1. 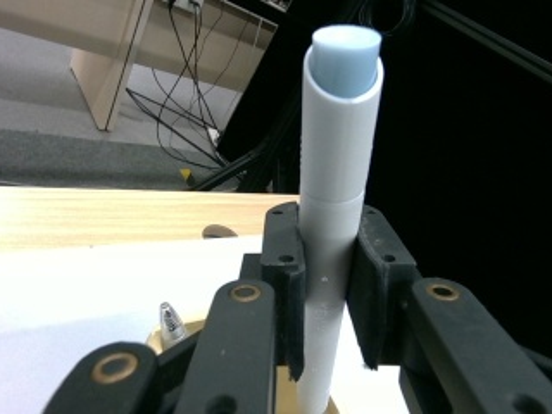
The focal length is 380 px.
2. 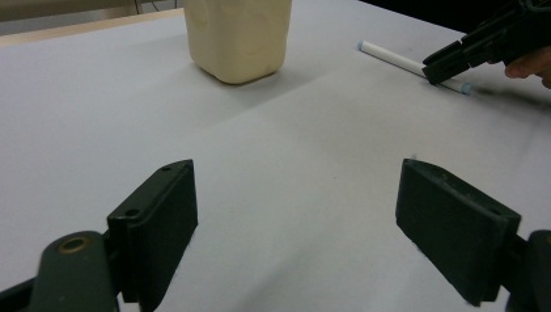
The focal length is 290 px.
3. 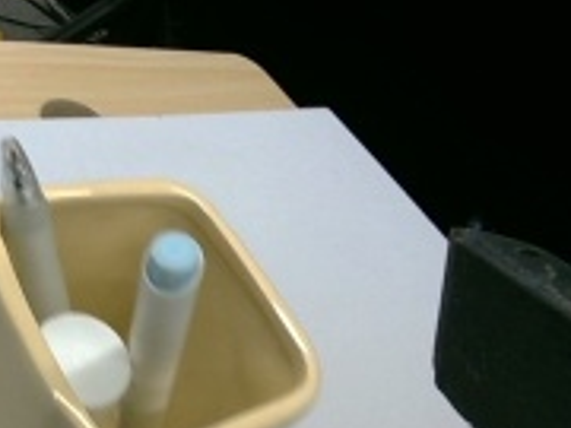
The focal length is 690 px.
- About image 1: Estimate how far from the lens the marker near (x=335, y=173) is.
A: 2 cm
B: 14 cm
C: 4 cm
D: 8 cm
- D
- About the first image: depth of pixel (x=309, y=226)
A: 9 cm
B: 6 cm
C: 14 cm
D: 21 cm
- A
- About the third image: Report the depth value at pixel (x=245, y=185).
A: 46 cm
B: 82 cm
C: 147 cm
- A
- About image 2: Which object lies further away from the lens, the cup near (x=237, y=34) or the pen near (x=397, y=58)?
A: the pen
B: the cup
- A
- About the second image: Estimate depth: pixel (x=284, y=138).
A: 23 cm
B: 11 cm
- A
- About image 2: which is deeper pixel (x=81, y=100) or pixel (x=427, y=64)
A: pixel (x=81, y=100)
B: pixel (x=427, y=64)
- B
